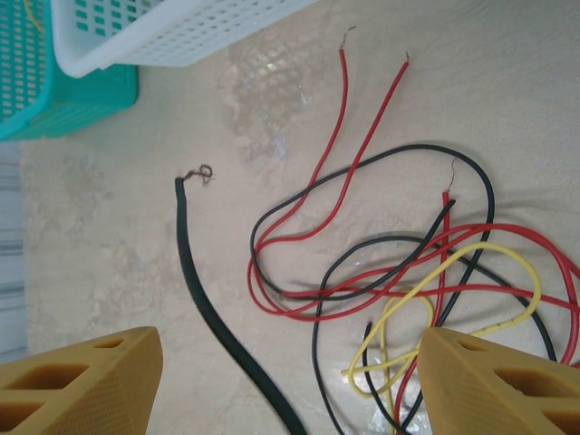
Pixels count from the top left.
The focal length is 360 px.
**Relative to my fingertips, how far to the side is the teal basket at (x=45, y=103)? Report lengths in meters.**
0.212 meters to the left.

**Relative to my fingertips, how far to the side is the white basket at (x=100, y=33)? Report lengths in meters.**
0.168 meters to the left.

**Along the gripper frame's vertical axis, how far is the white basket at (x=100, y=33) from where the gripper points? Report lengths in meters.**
Move the gripper 0.075 meters up.

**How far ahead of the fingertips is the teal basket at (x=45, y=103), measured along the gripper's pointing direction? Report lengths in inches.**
Close to 9.6 inches.

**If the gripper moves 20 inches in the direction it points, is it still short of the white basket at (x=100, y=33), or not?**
No.

